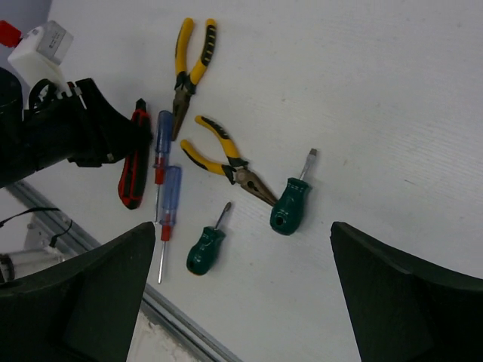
Counting sideways only, which of the red utility knife located at [131, 185] or the green-handled screwdriver located at [287, 211] sits farther from the right side of the frame?
The red utility knife
Suppose the robot picks up the red utility knife located at [131, 185], then the green-handled screwdriver located at [287, 211]. Which way does its hand move between the picks, left or right?
Right
